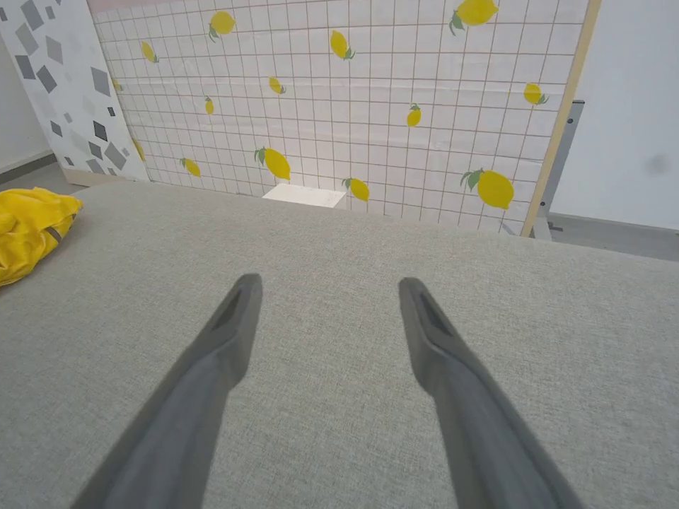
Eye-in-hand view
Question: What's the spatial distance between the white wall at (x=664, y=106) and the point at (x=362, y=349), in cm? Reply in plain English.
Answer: roughly 97.4 cm

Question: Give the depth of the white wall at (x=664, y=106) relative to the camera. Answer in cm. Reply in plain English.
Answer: I'd say 78.7 cm.

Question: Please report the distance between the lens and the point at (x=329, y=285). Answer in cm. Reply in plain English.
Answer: It's about 30.7 cm away.

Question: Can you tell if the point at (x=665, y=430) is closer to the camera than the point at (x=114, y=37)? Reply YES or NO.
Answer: YES

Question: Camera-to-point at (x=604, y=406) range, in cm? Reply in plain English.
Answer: Roughly 21.5 cm.

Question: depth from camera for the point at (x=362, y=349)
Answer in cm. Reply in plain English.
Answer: About 25.0 cm from the camera.

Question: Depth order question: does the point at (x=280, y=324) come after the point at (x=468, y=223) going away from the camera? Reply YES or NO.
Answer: NO

